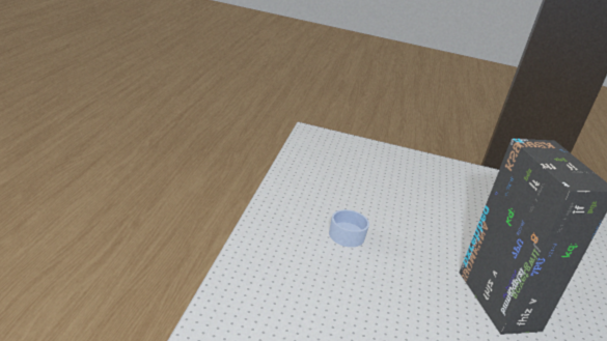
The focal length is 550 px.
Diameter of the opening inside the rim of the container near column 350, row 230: 5 cm
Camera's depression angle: 29 degrees
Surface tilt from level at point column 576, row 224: 90 degrees
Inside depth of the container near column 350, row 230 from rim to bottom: 2 cm
